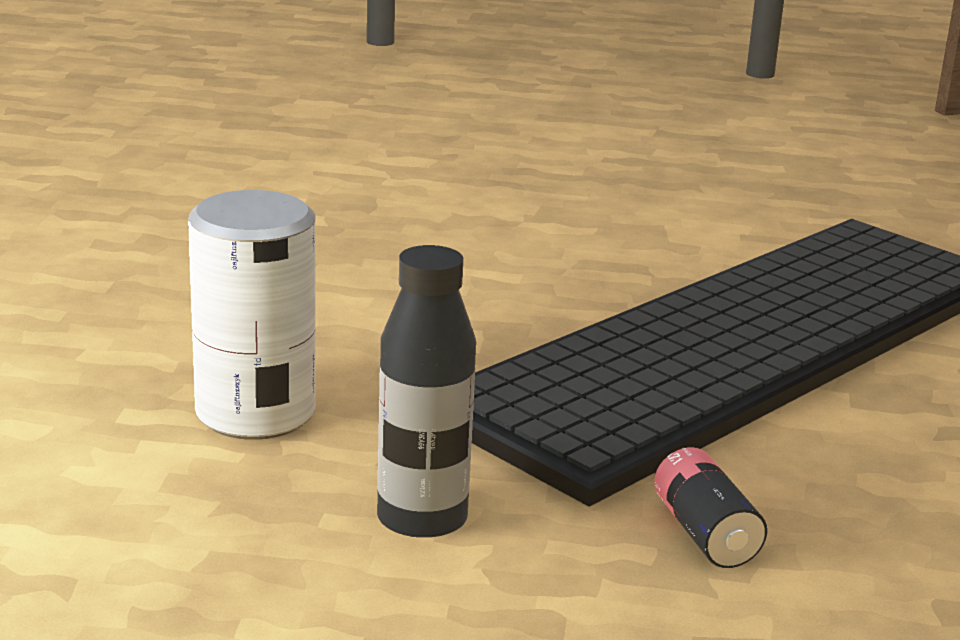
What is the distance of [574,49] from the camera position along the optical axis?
1.599 metres

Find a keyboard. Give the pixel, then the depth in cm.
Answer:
(709, 357), 93.2 cm

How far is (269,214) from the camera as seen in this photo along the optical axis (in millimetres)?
820

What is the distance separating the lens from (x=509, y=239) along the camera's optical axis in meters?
1.128

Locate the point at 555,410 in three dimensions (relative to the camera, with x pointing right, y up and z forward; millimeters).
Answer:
(41, -49, 861)

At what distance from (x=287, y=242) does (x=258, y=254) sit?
0.016m

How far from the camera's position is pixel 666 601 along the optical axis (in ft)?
2.403

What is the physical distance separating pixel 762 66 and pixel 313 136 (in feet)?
1.556

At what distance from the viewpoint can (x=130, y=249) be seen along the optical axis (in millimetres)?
1080

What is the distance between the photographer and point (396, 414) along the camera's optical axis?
2.454 ft

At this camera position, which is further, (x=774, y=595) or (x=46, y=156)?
(x=46, y=156)

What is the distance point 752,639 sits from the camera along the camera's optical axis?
2.326 ft

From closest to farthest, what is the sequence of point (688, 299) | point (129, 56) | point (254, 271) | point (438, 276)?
point (438, 276) → point (254, 271) → point (688, 299) → point (129, 56)

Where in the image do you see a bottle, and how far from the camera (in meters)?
[426, 398], 0.739 meters

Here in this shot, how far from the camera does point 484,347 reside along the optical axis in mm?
967

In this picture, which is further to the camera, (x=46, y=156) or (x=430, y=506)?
(x=46, y=156)

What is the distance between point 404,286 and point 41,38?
94.4 cm

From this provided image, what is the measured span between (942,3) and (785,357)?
1.068 m

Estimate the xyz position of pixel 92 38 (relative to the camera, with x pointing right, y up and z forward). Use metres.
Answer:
(-0.382, 0.278, 1.555)
